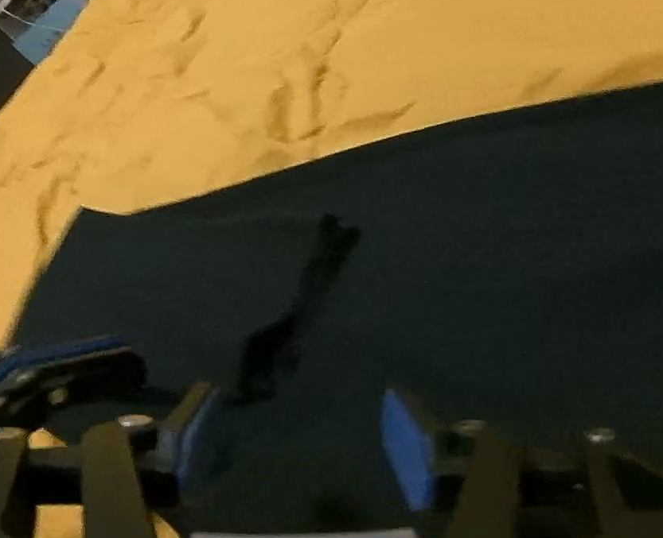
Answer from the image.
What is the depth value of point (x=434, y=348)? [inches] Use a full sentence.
From where the picture was taken, point (x=434, y=348) is about 9.0 in away.
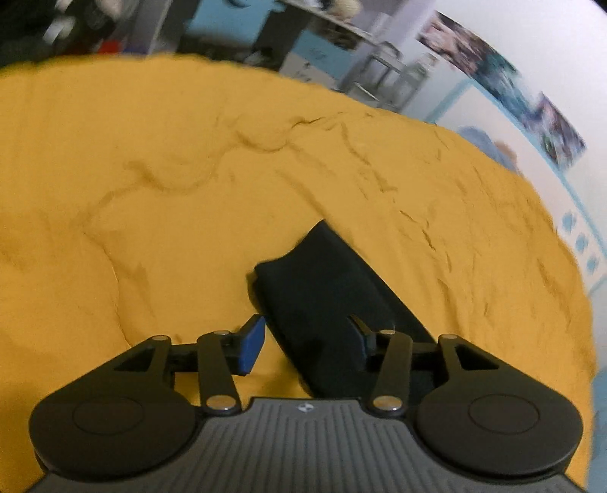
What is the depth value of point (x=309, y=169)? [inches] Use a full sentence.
From where the picture was taken, point (x=309, y=169) is about 13.1 in away.
